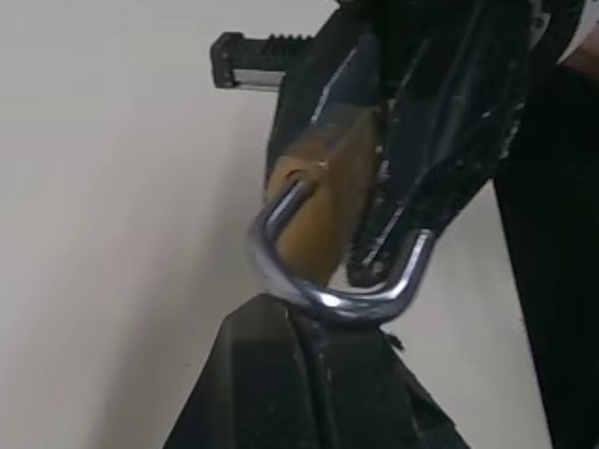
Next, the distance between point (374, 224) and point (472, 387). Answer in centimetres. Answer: about 18.0 centimetres
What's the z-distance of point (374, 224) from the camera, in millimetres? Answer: about 106 millimetres
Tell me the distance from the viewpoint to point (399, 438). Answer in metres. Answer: about 0.066 metres
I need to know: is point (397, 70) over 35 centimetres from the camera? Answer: no
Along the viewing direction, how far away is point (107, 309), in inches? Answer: about 9.5 inches
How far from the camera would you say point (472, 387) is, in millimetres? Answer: about 269 millimetres
